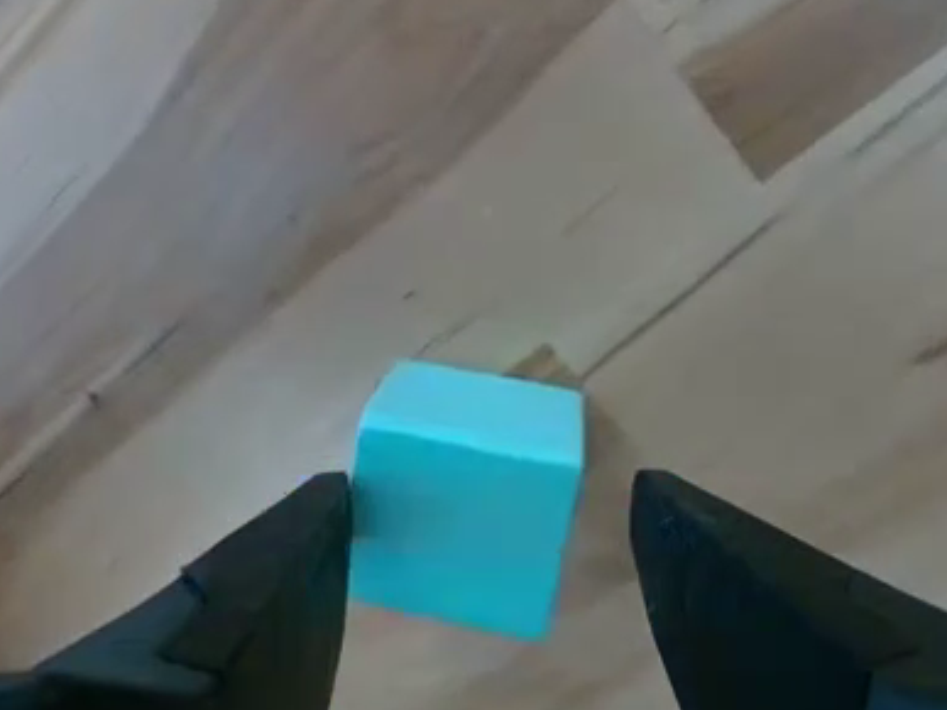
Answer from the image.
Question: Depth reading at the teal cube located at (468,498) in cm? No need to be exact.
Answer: 11

